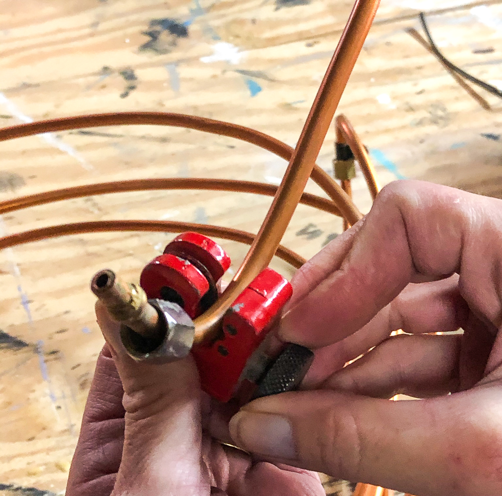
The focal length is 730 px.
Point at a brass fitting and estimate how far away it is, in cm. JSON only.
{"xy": [127, 304], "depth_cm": 18.0}
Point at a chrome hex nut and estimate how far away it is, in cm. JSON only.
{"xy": [169, 339], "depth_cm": 19.8}
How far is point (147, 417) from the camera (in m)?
0.24
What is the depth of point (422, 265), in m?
0.27
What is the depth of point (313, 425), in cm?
23.0
